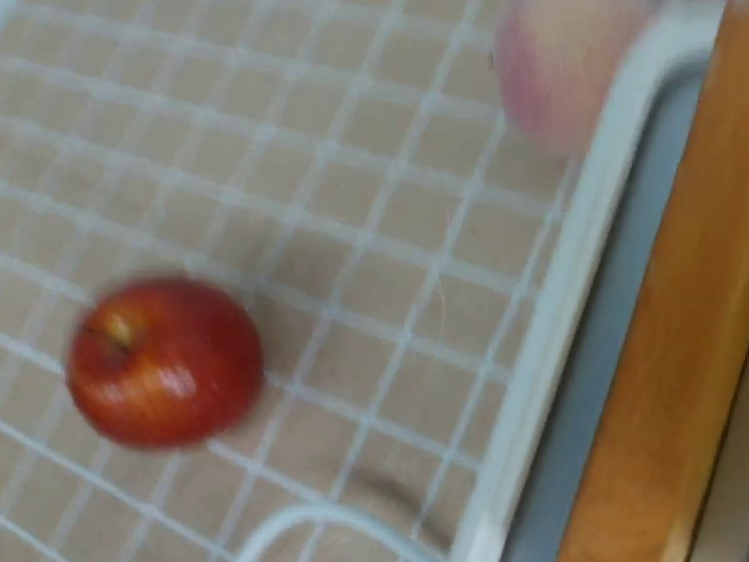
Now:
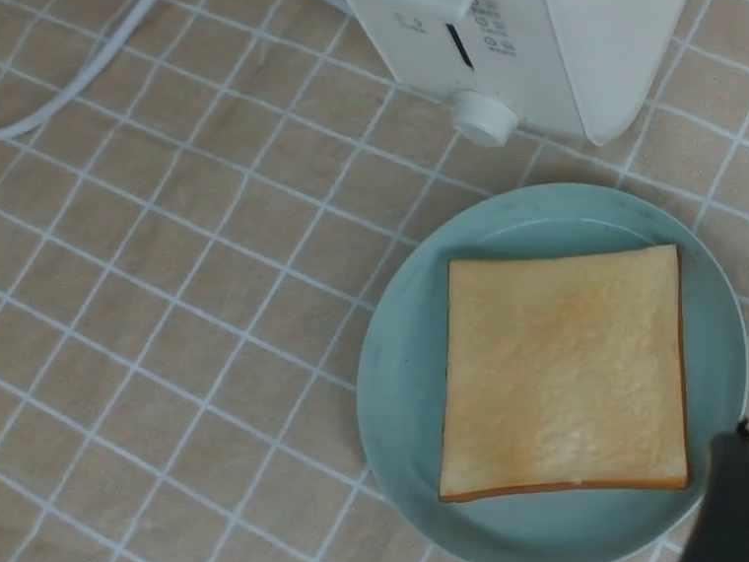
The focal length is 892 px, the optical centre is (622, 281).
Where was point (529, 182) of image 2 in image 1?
out of view
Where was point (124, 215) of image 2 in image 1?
out of view
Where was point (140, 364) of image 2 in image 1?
out of view
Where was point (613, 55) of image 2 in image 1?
out of view
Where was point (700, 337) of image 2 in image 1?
out of view
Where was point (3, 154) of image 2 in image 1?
out of view
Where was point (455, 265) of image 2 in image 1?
out of view
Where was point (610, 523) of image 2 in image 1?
out of view
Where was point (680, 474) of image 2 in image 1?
out of view
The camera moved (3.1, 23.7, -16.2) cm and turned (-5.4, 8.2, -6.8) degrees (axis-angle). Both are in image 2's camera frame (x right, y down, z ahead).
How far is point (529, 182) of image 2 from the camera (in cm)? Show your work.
In image 1: out of view, so can't triangulate
Estimated depth ~ 48.3 cm
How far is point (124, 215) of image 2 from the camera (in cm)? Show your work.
In image 1: out of view, so can't triangulate
Estimated depth ~ 52.3 cm
